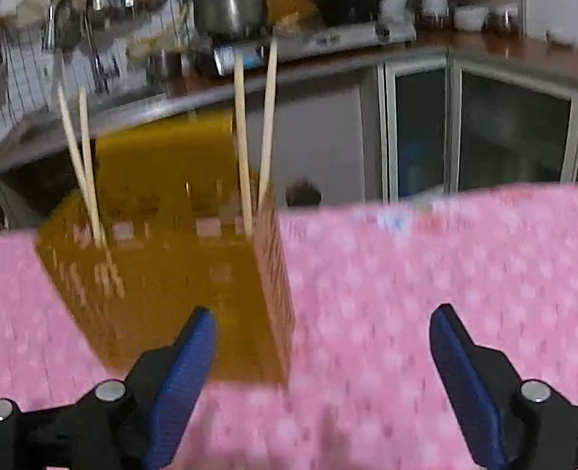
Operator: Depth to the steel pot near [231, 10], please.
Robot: 1.108 meters
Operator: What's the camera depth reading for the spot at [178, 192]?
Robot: 0.280 meters
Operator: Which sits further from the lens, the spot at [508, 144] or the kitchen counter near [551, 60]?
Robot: the spot at [508, 144]
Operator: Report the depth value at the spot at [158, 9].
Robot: 1.304 meters
